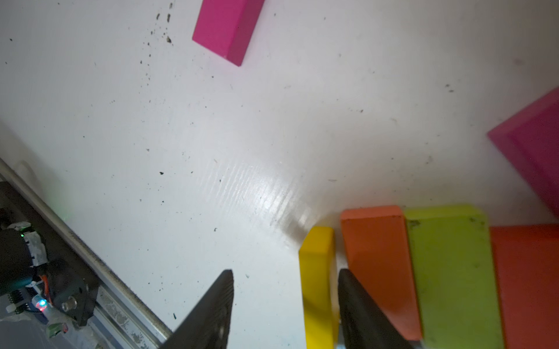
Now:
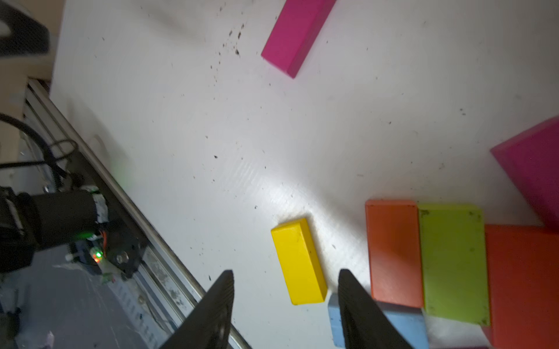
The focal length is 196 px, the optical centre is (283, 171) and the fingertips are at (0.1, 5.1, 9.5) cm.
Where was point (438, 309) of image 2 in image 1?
[440, 341]
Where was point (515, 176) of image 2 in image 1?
[521, 163]
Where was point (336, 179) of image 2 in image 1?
[304, 187]
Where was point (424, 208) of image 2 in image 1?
[413, 218]
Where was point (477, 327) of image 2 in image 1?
out of view
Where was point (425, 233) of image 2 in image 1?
[417, 249]
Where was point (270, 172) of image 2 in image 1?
[226, 185]
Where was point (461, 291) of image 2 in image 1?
[466, 317]
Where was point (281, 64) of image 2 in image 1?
[218, 48]
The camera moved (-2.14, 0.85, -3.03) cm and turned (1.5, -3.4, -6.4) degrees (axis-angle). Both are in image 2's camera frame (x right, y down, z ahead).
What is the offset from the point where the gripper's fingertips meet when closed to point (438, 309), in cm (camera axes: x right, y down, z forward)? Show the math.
Match in image 1: (440, 341)
Lens distortion: small
Without the rotation = (440, 341) rotated by (-1.5, 3.4, 6.4) degrees = (442, 378)
Parallax in y = 378 - 309 = 69 px
Pixels from centre = 378 - 171 = 207 px
Depth = (focal length × move down - pixels from centre × move ahead) / parallax = (196 × 0.85 - 207 × (-3.03)) / 69 = (166.6 - (-627.21)) / 69 = 793.81 / 69 = 11.5 cm
Right of the camera ≈ 9.0 cm
Down from the camera ≈ 7.6 cm
From the fingertips = (right, down, depth) - fingertips = (9.0, 7.6, 11.5) - (0.1, 5.1, 9.5) = (8.9, 2.5, 2.0) cm
Between the fingers? no
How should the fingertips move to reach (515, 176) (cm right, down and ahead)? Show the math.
Match in image 1: (521, 163)
Lens distortion: small
Without the rotation = (521, 163) rotated by (-1.5, 3.4, 6.4) degrees = (551, 197)
Parallax in x = 551 - 515 = 36 px
Pixels from centre = 551 - 283 = 268 px
Depth = (focal length × move right - pixels from centre × move ahead) / parallax = (196 × (-2.14) - 268 × (-3.03)) / 36 = (-419.44 - (-812.04)) / 36 = 392.6 / 36 = 10.9 cm
Right of the camera = (x - centre x) × depth / focal length = (515 - 283) × 10.9 / 196 = 12.9 cm
Down from the camera = (y - centre y) × depth / focal length = (176 - 171) × 10.9 / 196 = 0.3 cm
From the fingertips = (right, down, depth) - fingertips = (12.9, 0.3, 10.9) - (0.1, 5.1, 9.5) = (12.8, -4.8, 1.4) cm
Between the fingers? no
